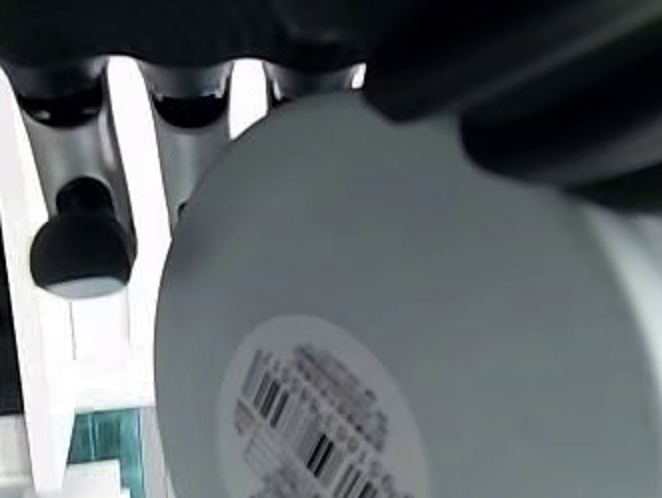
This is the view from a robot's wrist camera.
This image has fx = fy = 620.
Query: Compute the depth difference, the point at (9, 203) minus the point at (303, 109). [meters]
Result: I'd say 0.771 meters.
Query: What's the distance from my viewpoint to the point at (441, 273) (meters)?
Result: Looks like 0.073 meters.
Query: Tell me the distance from the viewpoint to the point at (369, 249). [meters]
Result: Close to 0.080 meters.
